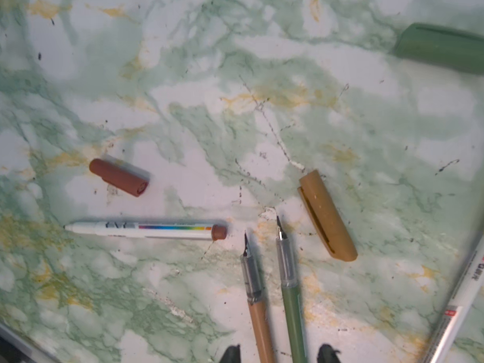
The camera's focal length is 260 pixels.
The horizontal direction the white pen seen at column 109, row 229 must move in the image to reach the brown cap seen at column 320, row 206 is right.
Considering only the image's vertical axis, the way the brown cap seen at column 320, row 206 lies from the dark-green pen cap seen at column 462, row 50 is down.
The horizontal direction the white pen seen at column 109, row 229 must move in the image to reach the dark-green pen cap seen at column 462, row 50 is right.
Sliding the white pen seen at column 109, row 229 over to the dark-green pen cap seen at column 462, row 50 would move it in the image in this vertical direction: up.
